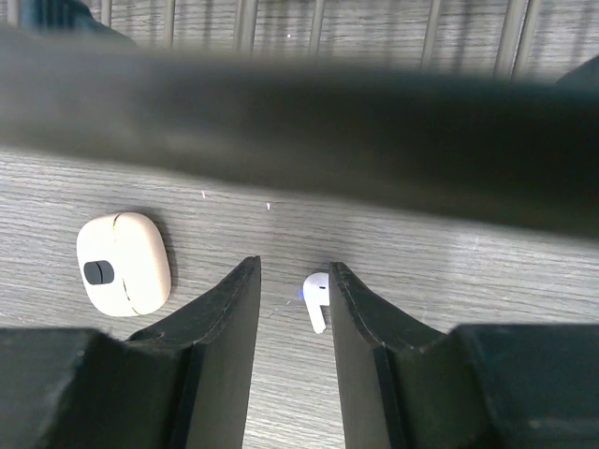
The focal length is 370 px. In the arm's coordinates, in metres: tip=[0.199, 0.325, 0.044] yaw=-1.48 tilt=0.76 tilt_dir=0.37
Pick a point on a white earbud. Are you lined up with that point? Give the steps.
White earbud: pixel (316, 298)
Spot straight below the gripper: (311, 252)
Error right in the image ≈ 0.005 m
Error up in the image ≈ -0.020 m
Image right, in the arm's axes = (cos(yaw), sin(yaw)) = (cos(-1.48), sin(-1.48)) = (0.091, -0.996)
Image up, in the arm's axes = (-sin(yaw), cos(yaw)) = (0.996, 0.091)
Move = error right · image right + error up · image up = 0.005 · (0.091, -0.996) + (-0.020) · (0.996, 0.091) = (-0.019, -0.007) m
New position = tip + move = (0.199, 0.325) + (-0.019, -0.007) = (0.180, 0.318) m
Distance to move = √((-0.019)² + (-0.007)²) = 0.02025 m
Lined up (within 0.02 m)? 0.02025 ≥ 0.02, so no
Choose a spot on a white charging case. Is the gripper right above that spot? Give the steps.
White charging case: pixel (122, 253)
Spot straight below the gripper: (311, 252)
Error right in the image ≈ -0.087 m
Error up in the image ≈ 0.000 m
Image right, in the arm's axes = (cos(yaw), sin(yaw)) = (cos(-1.48), sin(-1.48)) = (0.091, -0.996)
Image up, in the arm's axes = (-sin(yaw), cos(yaw)) = (0.996, 0.091)
Move = error right · image right + error up · image up = -0.087 · (0.091, -0.996) + 0.000 · (0.996, 0.091) = (-0.008, 0.087) m
New position = tip + move = (0.199, 0.325) + (-0.008, 0.087) = (0.191, 0.412) m
Distance to move = √((-0.008)² + 0.087²) = 0.087 m
Lined up (within 0.02 m)? 0.087 ≥ 0.02, so no
